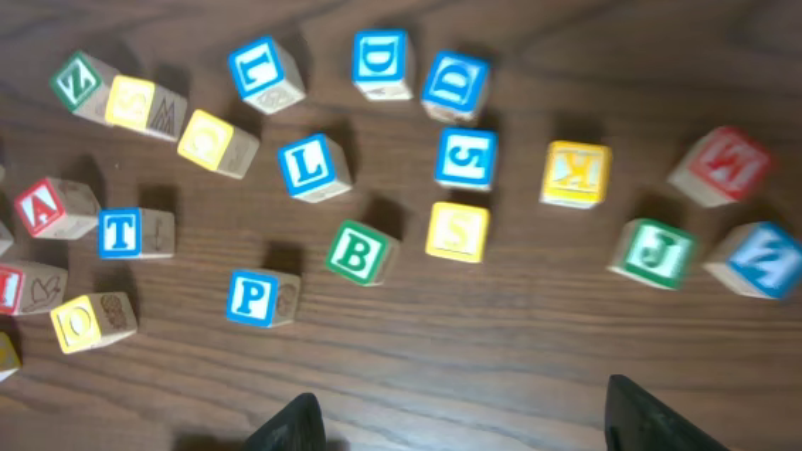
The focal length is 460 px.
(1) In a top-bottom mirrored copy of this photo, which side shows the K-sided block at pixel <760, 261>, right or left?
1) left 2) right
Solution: 2
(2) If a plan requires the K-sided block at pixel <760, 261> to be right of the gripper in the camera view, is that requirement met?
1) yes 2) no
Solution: 1
